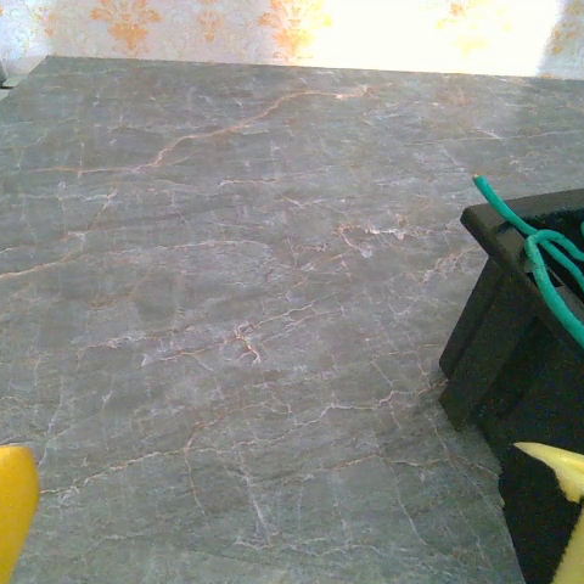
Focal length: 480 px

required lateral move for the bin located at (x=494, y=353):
right
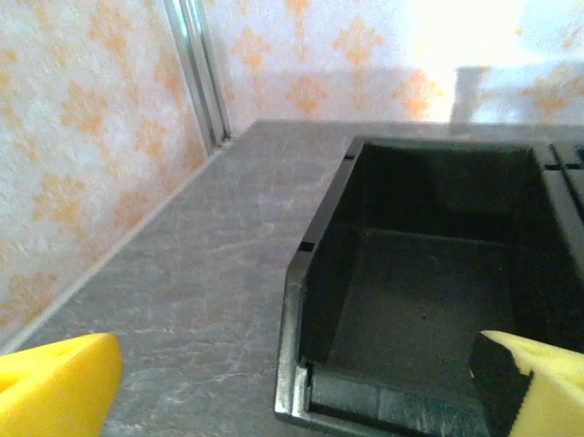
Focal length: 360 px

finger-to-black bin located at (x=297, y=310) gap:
6 cm
